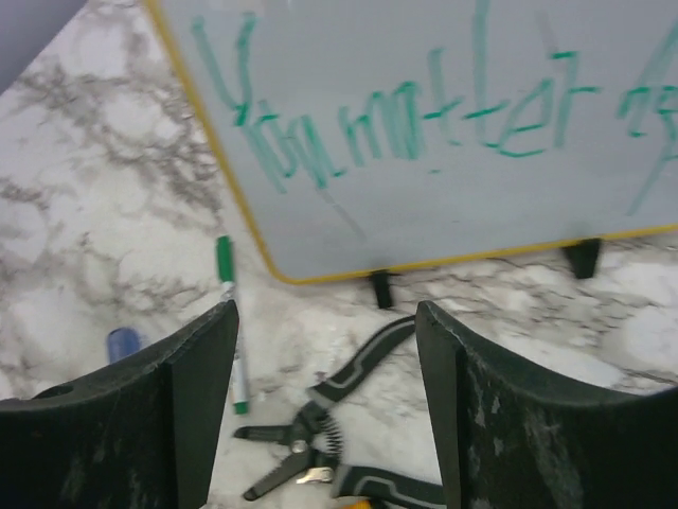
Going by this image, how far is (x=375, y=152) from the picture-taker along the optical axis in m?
0.232

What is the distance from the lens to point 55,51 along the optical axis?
51.0 centimetres

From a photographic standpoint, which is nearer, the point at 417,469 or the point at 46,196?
the point at 417,469

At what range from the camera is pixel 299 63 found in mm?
198

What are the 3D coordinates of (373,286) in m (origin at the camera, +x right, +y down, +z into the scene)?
(0.022, 0.021, 0.295)

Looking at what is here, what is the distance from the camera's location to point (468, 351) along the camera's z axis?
9.8 centimetres

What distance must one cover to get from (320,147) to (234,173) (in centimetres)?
5.3

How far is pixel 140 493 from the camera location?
0.079 m

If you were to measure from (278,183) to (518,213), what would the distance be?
0.153m

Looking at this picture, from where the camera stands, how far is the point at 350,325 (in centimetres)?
31.0

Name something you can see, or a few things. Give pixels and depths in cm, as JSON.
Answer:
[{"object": "whiteboard", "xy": [445, 160], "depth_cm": 23.7}, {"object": "marker", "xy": [225, 261], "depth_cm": 34.3}]

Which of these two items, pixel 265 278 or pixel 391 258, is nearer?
pixel 391 258

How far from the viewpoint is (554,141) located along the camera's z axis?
0.228 m

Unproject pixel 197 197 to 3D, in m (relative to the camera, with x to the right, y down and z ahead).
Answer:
(-0.133, -0.055, 0.382)

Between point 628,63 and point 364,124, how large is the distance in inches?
5.14

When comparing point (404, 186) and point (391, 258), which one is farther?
point (391, 258)

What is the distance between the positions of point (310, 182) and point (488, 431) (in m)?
0.195

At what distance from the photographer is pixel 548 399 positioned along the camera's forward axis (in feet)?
0.209
